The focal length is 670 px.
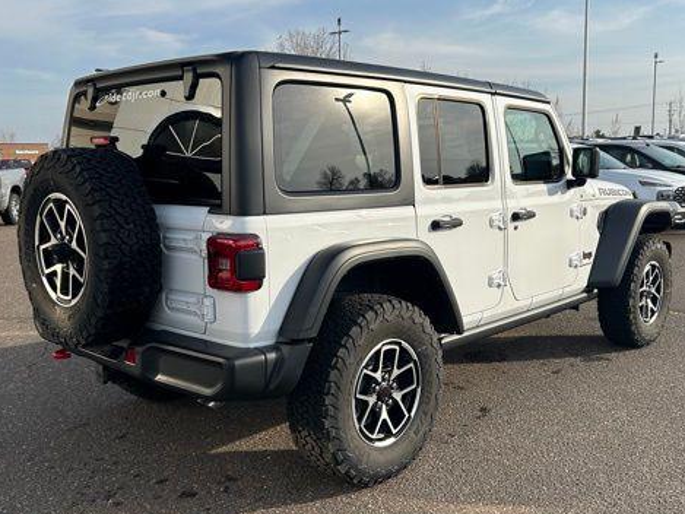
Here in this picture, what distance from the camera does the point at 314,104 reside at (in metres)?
3.05

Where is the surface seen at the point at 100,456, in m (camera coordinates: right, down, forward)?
(-1.27, 1.04, 3.53)

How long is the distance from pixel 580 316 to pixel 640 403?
2215 millimetres

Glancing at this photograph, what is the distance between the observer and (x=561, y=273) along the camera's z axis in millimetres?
4510

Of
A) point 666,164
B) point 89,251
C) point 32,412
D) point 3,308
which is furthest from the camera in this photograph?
point 666,164

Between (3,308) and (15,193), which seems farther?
(15,193)

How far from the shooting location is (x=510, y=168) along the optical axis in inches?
159

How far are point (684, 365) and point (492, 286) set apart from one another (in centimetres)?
188

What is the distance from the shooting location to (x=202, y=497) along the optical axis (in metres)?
3.10

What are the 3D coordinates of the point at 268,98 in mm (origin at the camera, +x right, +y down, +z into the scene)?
(-312, -664, 2815)

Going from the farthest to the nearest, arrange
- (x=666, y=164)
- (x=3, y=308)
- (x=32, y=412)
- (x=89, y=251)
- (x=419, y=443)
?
1. (x=666, y=164)
2. (x=3, y=308)
3. (x=32, y=412)
4. (x=419, y=443)
5. (x=89, y=251)

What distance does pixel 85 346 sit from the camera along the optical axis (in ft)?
9.79

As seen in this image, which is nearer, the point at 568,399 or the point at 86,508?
the point at 86,508

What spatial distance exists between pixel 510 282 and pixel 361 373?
1.40m

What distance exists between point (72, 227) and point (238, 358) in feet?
3.24

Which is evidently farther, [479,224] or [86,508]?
[479,224]

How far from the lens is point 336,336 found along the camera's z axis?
2953 mm

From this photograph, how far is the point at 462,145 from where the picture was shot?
3748 mm

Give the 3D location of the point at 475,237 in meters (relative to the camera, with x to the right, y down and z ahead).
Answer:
(0.74, -0.11, 3.73)

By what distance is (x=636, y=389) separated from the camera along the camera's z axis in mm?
4358

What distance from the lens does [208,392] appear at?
2.75m

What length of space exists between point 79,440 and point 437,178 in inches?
95.5

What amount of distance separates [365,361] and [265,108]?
1199 millimetres
